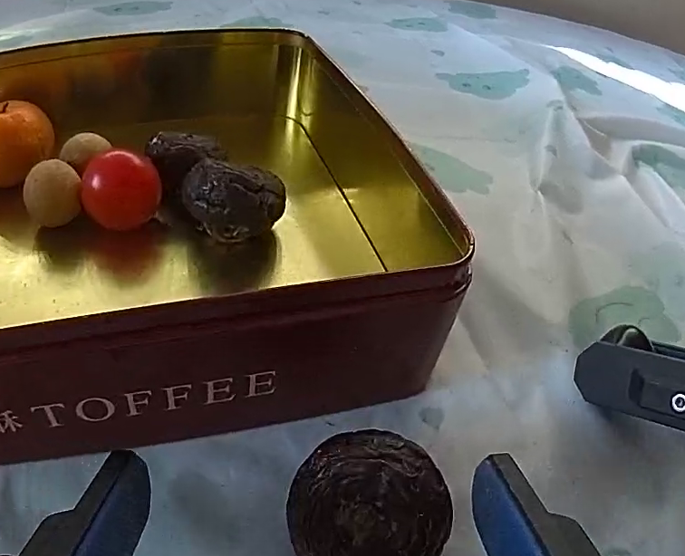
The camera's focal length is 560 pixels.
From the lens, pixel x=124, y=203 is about 18.7cm away.
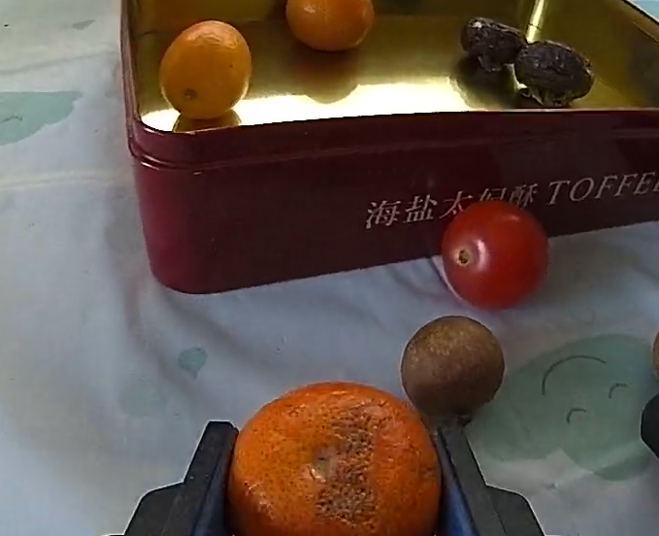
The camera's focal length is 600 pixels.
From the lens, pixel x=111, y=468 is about 12.5cm away.
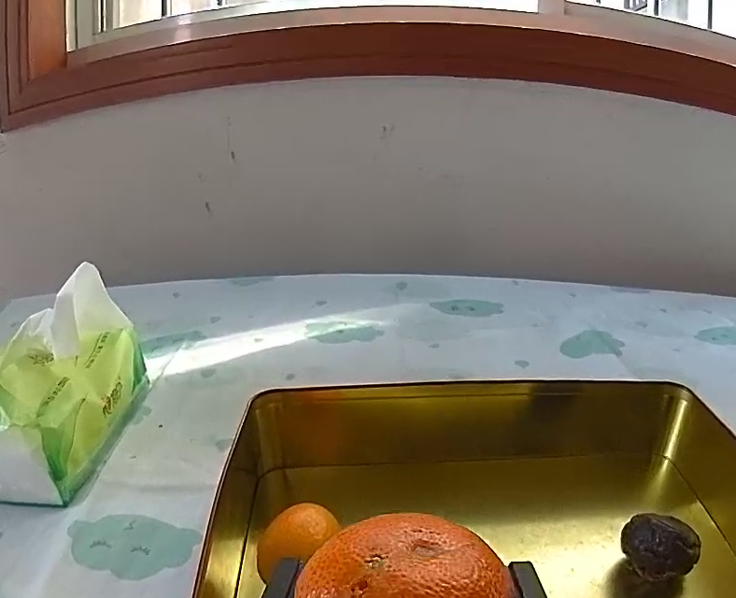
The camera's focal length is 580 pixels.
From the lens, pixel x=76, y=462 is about 27.7cm away.
